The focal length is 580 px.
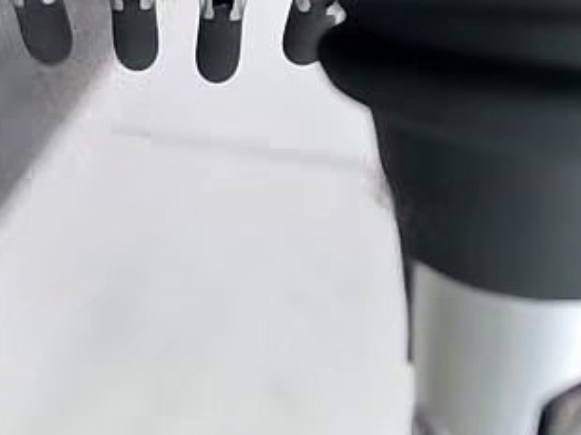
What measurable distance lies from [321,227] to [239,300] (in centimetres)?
9.0

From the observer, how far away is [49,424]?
0.523m

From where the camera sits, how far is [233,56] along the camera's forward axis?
183mm

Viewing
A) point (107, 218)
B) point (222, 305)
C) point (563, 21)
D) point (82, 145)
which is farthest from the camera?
point (82, 145)

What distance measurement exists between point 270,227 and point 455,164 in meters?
0.445

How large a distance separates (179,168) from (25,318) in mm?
243

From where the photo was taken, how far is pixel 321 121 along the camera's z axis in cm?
53.6

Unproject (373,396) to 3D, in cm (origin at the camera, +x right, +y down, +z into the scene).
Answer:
(5.0, 11.3, 38.5)

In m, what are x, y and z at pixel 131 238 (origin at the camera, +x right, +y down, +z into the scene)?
(-0.169, 0.024, 0.598)

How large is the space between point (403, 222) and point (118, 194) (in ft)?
2.039

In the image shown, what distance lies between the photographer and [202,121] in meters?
0.639

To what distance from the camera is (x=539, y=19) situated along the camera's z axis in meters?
0.050

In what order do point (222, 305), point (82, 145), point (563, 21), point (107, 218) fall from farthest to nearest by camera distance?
point (82, 145)
point (107, 218)
point (222, 305)
point (563, 21)

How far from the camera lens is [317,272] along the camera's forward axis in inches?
17.89

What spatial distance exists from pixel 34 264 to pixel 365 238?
43.0 cm

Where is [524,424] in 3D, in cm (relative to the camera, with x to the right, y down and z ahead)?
(2.5, 2.3, 7.0)

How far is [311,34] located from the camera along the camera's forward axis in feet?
0.522

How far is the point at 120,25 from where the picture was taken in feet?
0.582

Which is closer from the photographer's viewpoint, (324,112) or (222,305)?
(222,305)

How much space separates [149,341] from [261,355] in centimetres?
12.3

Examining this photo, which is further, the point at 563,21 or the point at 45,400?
the point at 45,400

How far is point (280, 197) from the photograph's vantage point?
1.692ft
